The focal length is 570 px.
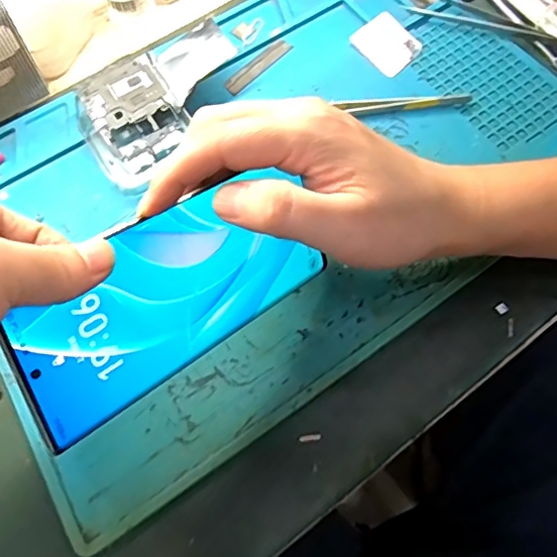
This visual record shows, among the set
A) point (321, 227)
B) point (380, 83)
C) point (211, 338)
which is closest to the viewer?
point (321, 227)

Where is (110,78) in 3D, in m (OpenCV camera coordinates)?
(-0.107, -0.128, 0.342)

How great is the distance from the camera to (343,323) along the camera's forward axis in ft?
1.024

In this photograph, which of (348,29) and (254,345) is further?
(348,29)

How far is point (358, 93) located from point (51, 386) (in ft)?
0.830

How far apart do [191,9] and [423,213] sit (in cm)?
27.2

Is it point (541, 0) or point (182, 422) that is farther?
point (541, 0)

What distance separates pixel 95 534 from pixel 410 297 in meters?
0.192

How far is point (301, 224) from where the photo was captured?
0.714 ft

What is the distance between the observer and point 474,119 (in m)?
0.353

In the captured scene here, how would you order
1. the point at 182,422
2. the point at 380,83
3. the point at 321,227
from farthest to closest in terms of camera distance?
the point at 380,83, the point at 182,422, the point at 321,227

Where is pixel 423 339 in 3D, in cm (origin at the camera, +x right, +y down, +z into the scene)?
(7.5, 3.0, 30.8)

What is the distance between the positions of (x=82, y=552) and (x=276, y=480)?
9.3cm

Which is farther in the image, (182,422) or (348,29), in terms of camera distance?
(348,29)

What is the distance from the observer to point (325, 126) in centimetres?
22.5

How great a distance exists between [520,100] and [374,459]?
237 mm

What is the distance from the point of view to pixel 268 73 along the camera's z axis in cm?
37.2

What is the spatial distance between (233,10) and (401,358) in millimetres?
270

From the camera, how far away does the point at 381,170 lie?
0.757ft

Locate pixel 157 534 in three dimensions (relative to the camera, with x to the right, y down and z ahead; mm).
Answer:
(-56, 114, 280)

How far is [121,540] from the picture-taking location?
0.281 m

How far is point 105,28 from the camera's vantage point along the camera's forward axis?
395 mm

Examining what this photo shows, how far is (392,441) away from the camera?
0.293 metres
